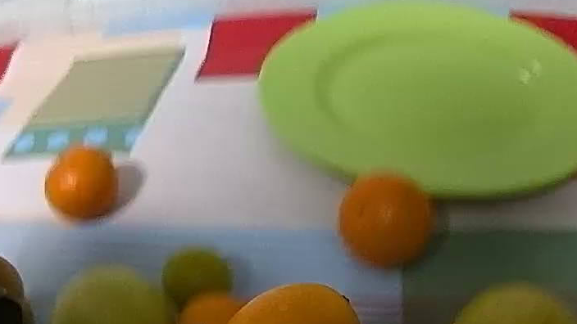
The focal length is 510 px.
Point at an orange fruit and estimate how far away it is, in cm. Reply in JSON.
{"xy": [386, 214], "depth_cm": 19.6}
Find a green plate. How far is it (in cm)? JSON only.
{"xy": [464, 100], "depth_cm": 29.4}
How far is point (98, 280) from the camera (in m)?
0.17
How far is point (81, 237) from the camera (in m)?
0.25
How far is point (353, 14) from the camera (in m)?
0.36
